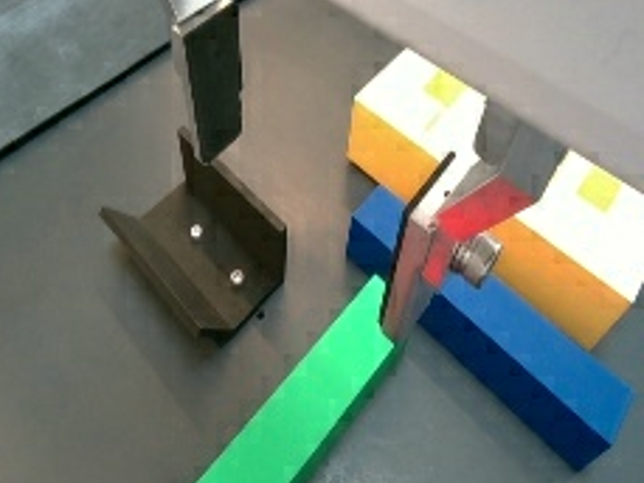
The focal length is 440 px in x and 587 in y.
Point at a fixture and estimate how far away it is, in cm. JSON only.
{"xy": [206, 254], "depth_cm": 35.9}
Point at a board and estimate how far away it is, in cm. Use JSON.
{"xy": [417, 119], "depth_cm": 35.9}
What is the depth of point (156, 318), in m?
0.340
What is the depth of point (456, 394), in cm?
31.2
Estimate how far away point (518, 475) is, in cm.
28.7
